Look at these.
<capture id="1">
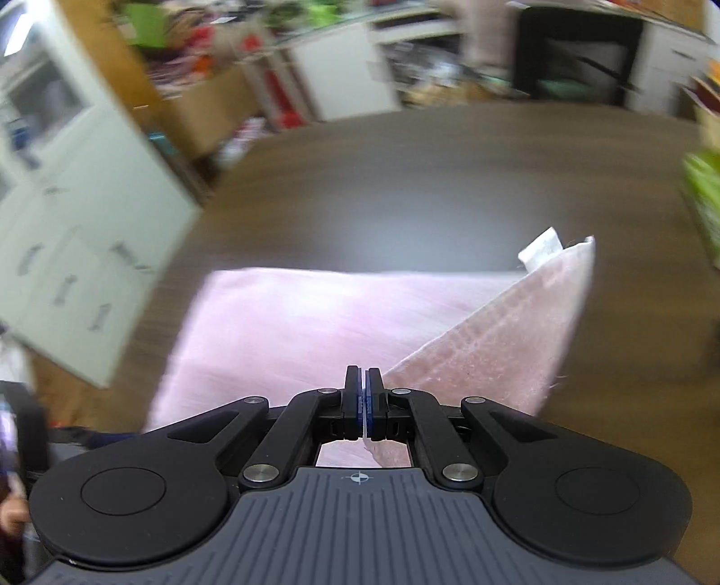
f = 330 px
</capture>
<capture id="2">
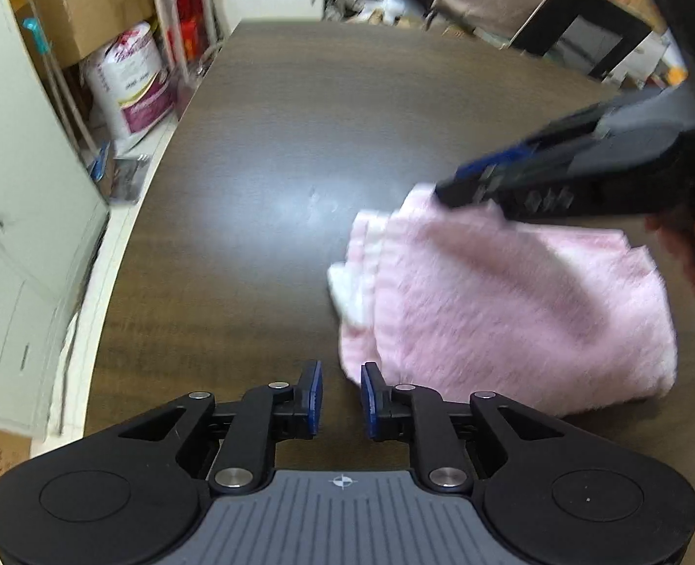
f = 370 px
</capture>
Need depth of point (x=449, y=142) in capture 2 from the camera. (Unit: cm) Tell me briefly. Looks like 28.8 cm.
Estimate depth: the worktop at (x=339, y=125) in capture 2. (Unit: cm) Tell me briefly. Maybe 28.7 cm.
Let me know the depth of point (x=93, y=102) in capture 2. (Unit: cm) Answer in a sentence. I'd say 115.9 cm.
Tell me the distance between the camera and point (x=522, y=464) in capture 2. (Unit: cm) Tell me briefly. Around 6.1 cm.
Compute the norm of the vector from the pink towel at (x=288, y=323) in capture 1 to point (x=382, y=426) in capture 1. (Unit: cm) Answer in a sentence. The distance is about 25.9 cm.
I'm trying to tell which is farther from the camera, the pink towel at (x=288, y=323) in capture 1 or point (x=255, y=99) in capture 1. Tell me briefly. Looks like point (x=255, y=99) in capture 1.
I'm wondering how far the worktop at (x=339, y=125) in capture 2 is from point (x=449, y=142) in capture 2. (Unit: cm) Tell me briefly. About 9.4 cm, straight-line.
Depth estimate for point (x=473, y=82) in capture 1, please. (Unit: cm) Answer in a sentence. That's 82.8 cm.
